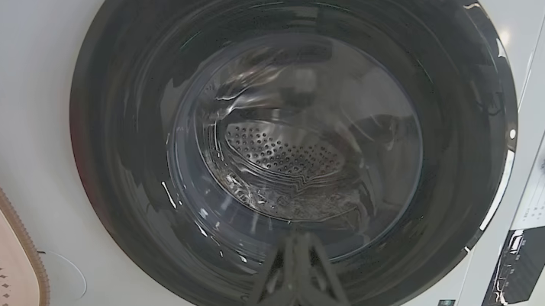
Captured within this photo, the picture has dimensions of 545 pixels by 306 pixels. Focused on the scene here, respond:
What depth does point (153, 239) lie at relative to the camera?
18.30 inches

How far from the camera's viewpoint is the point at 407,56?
0.356 meters

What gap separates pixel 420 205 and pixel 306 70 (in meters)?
0.207

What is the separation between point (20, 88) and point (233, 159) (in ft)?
0.817

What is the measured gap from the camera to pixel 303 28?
0.372 meters

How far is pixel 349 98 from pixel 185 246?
0.897 feet

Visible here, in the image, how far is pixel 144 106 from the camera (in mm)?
413

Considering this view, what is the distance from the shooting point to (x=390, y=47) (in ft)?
1.172

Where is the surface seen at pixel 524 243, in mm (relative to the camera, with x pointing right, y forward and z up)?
(338, 462, -121)

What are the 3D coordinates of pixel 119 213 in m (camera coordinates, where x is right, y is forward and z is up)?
(-0.184, 0.451, -0.073)

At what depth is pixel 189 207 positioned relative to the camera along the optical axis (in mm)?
472

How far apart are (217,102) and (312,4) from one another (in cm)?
15.4

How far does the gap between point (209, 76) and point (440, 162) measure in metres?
0.271

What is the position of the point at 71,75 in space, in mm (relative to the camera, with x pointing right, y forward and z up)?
(-218, 424, 83)

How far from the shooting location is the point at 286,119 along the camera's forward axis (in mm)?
446

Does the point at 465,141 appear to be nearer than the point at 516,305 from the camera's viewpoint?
Yes

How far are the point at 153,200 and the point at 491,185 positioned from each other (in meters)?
0.389

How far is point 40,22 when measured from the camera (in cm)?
40.3

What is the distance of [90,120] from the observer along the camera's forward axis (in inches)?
16.20
